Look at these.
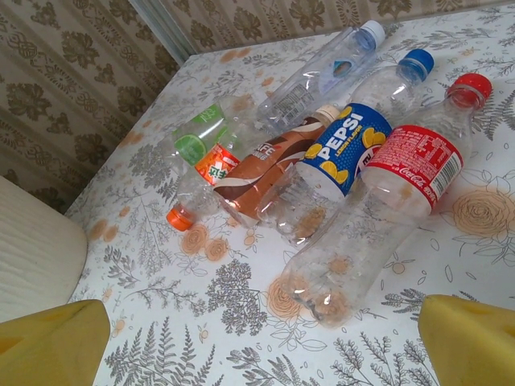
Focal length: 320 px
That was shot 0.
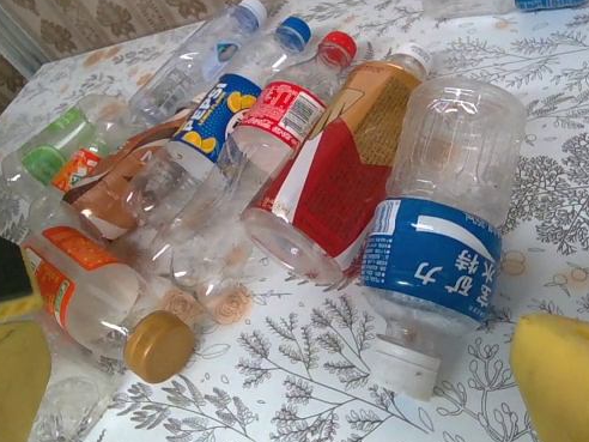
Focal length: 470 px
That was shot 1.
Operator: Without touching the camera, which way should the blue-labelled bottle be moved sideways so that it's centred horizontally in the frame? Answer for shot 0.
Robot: left
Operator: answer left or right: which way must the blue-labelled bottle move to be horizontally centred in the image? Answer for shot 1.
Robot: left
